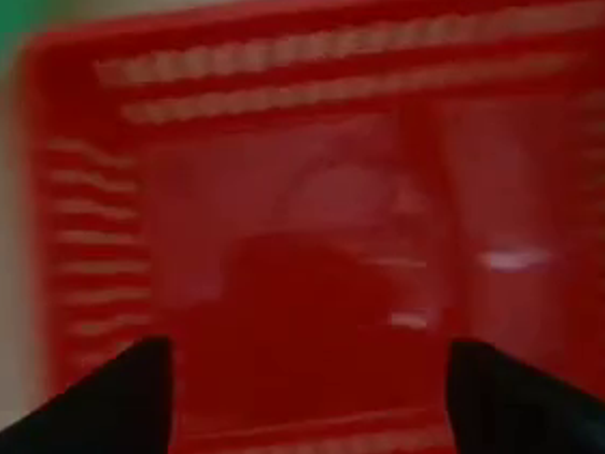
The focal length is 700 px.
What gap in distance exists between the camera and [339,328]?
20.0cm

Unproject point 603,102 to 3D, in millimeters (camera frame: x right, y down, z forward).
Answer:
(85, -35, 204)

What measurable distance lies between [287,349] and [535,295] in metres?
0.07

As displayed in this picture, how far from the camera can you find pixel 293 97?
0.656 feet

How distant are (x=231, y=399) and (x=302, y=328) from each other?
0.03 meters

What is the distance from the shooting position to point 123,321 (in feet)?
0.64

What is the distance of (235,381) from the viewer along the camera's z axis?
19.9cm

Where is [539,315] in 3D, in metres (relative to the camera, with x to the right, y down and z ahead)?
(0.067, 0.025, 0.201)

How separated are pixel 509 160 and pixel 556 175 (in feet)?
0.05

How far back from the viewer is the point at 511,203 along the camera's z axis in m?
0.20

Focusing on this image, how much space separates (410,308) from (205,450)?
71 mm

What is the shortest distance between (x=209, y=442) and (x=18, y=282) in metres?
0.07

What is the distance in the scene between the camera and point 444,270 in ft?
0.66

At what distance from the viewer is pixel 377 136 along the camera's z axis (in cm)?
20.3

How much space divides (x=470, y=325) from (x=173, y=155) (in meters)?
0.10

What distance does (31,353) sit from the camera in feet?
0.66

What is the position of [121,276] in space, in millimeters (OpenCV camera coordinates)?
(-52, 14, 195)

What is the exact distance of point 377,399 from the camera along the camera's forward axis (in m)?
0.20
